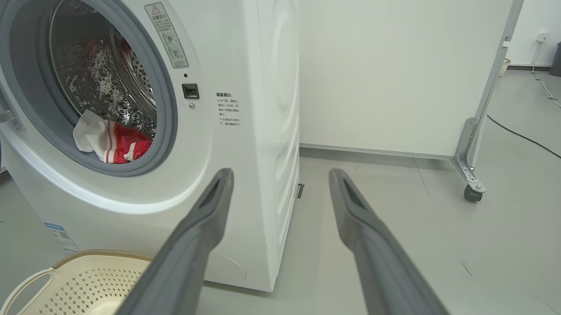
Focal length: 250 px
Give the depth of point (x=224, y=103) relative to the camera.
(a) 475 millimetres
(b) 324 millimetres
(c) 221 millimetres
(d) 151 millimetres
(b) 324 millimetres
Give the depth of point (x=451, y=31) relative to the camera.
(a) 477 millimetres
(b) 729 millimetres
(b) 729 millimetres
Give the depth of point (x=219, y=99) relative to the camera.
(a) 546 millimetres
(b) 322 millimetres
(b) 322 millimetres
